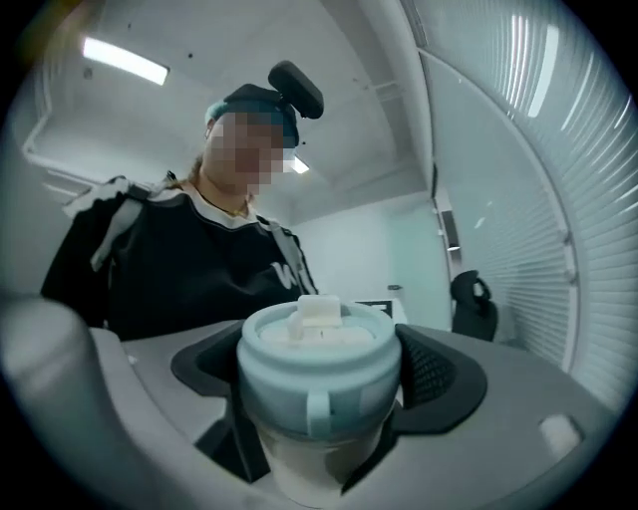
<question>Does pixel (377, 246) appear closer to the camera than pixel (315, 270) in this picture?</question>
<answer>Yes.</answer>
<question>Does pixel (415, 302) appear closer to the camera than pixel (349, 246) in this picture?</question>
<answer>Yes.</answer>
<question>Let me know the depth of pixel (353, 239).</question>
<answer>Approx. 2.5 m.</answer>
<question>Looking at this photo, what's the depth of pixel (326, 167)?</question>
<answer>Approx. 2.7 m.</answer>
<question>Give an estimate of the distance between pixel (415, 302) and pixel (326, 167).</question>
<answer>Approx. 2.7 m.</answer>
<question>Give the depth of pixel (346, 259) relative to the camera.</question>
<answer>Approx. 2.5 m.</answer>
